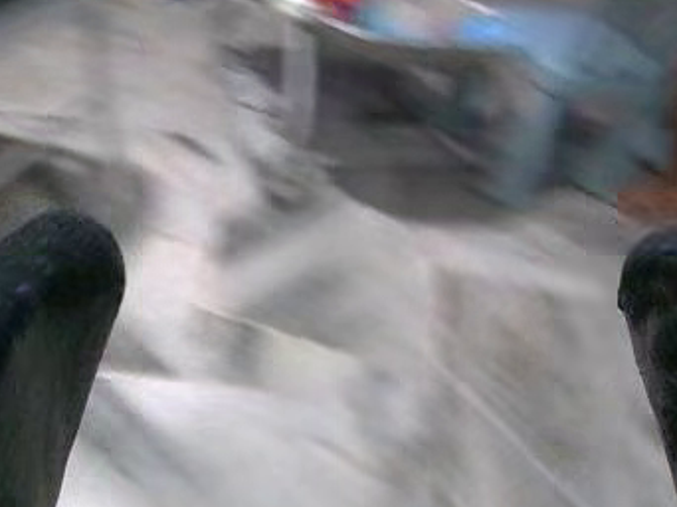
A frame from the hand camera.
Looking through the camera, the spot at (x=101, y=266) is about 3.9 inches away.
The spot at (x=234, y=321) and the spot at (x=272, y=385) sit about 4.7 inches from each other.
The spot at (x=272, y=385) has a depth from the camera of 42.6 inches.
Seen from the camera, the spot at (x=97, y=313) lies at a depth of 3.9 inches.
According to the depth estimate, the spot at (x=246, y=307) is 46.3 inches from the camera.
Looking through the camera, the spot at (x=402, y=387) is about 44.9 inches away.
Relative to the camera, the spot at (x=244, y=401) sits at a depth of 41.4 inches.
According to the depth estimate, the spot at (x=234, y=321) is 45.3 inches from the camera.
